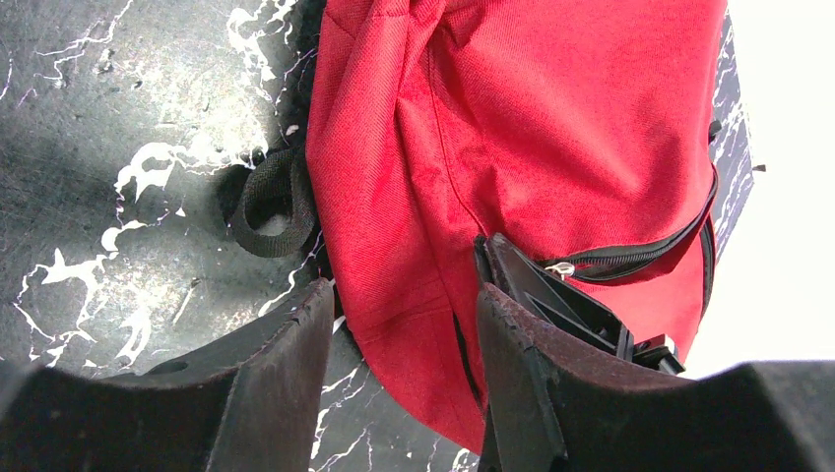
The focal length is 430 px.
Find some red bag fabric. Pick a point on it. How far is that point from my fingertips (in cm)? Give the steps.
Where the fingertips would meet: pixel (403, 290), depth ≈ 14.9 cm
Red bag fabric: pixel (511, 113), depth ≈ 20.9 cm
Forward = object depth − fingertip depth = 20.9 − 14.9 = 6.0 cm
Right of the fingertips ≈ 5.2 cm
Down from the fingertips ≈ -8.0 cm
Total distance = √(forward² + right² + down²) = √(6.0² + 5.2² + (-8.0)²) = 11.3 cm
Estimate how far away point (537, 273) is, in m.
0.221
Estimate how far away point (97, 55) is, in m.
0.157
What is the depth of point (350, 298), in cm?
22.7
